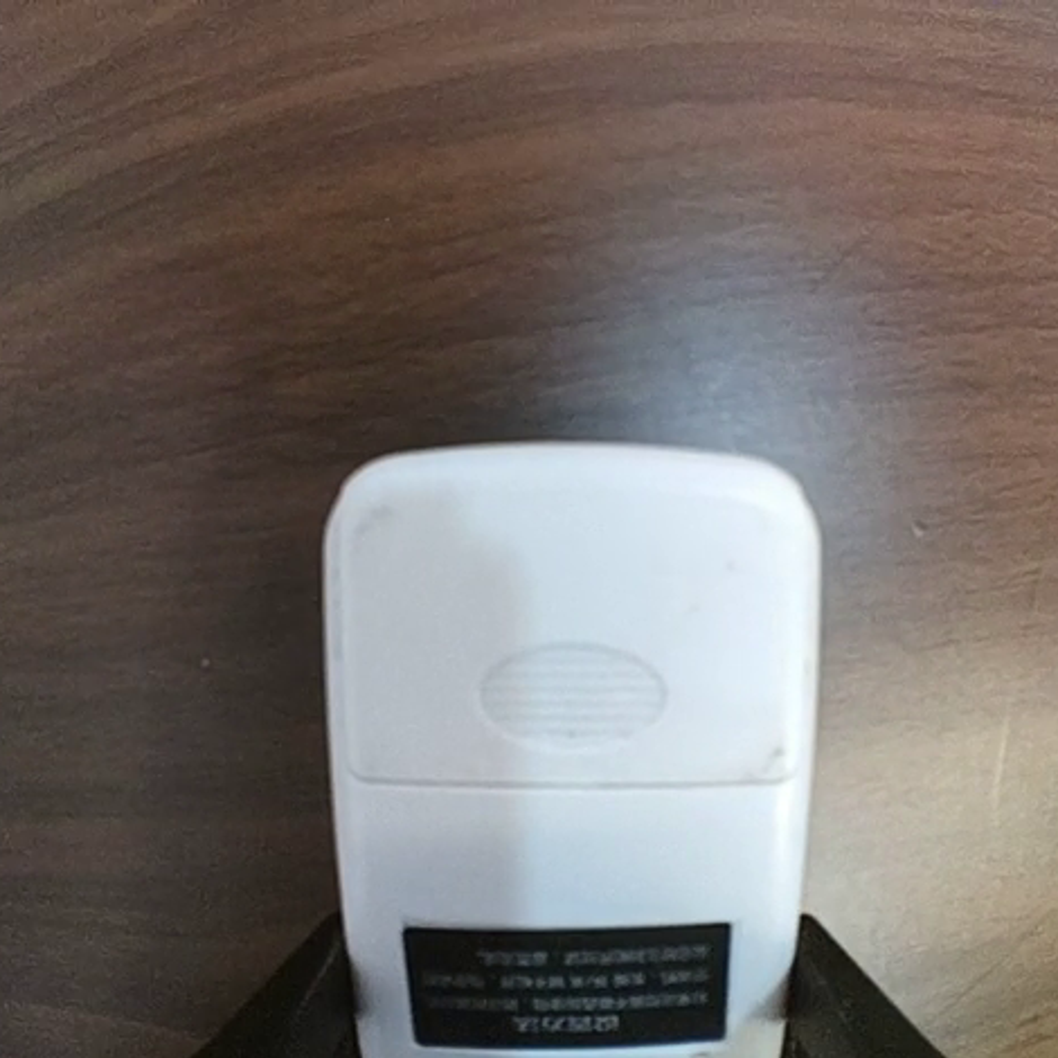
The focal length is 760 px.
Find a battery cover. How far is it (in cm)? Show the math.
Position in the image: (570, 620)
Edges: (329, 615), (816, 615)
Apparent size = 816 − 329 = 487 px
Actual size ≈ 5.1 cm
Depth = focal length × actual size / apparent size = 760 × 5.1 / 487 = 8.0 cm
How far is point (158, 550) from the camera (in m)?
0.104
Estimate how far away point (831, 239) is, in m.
0.105
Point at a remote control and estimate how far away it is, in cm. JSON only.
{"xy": [570, 678], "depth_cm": 7.5}
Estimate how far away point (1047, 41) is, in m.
0.106
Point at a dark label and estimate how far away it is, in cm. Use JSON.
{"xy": [566, 984], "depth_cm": 7.5}
